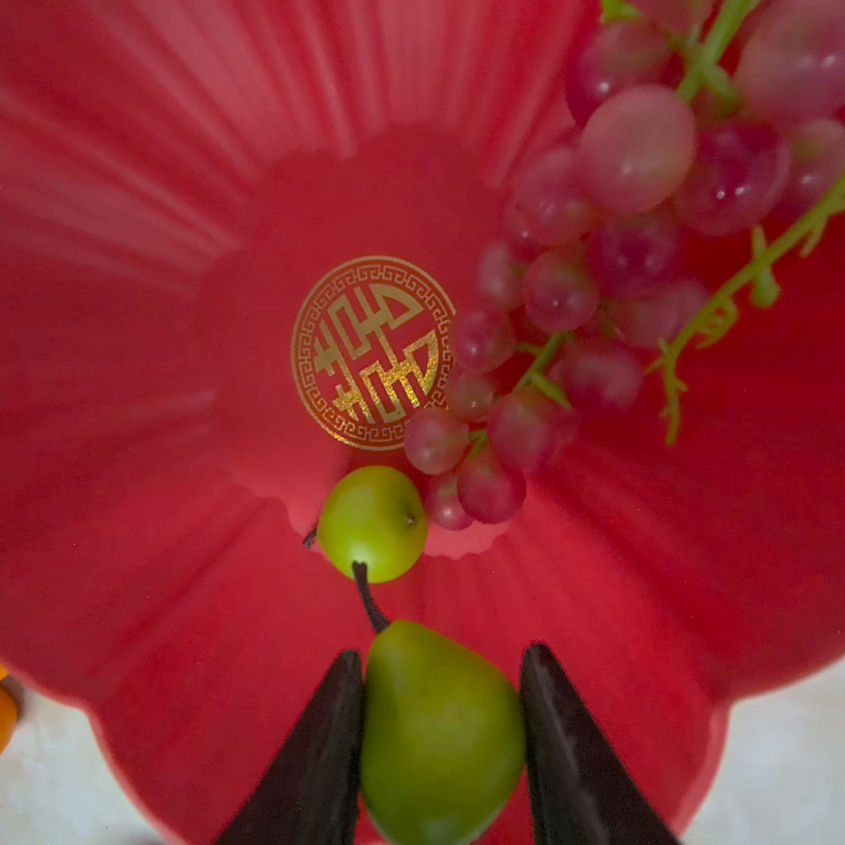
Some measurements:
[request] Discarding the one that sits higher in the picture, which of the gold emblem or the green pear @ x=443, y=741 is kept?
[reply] the green pear
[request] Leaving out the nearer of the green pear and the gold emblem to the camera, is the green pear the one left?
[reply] no
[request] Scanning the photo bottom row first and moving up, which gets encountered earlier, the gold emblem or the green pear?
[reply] the green pear
